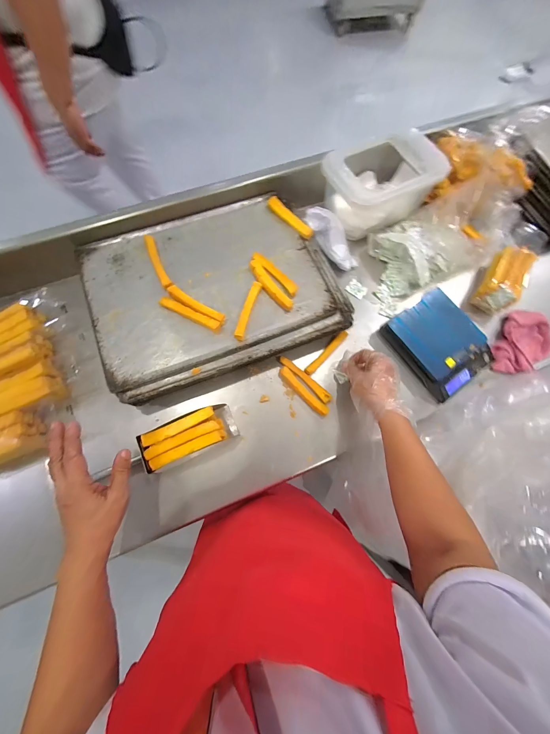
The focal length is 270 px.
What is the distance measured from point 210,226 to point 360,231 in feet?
1.140

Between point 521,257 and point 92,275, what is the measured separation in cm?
90.7

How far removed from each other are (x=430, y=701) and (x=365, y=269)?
657 mm

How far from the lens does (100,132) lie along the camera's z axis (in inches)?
39.49

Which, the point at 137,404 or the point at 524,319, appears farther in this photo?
the point at 524,319

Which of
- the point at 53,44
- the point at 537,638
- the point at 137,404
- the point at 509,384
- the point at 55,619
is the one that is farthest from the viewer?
the point at 53,44

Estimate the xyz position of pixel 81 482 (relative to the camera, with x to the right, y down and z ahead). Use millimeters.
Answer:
(-236, 141, 336)

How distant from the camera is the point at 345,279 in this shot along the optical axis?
2.110 feet

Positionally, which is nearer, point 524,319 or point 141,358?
point 141,358

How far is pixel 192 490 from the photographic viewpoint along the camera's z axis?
513 mm

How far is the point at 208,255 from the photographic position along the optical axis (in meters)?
0.580

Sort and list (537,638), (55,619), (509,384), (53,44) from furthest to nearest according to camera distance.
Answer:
(53,44), (509,384), (55,619), (537,638)

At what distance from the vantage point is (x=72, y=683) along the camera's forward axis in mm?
284

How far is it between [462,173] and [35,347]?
989mm

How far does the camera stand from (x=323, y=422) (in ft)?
1.802

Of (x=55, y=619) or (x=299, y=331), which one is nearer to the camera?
(x=55, y=619)

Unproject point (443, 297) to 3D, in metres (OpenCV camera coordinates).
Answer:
(0.360, -0.149, 0.589)

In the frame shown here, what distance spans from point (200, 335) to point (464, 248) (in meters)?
0.590

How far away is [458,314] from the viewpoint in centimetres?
57.5

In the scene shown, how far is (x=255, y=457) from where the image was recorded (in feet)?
1.765

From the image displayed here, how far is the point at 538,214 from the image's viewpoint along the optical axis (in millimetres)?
674

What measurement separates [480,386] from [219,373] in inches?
21.28

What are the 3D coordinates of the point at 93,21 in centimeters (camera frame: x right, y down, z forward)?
(-50.9, -96.8, 77.0)
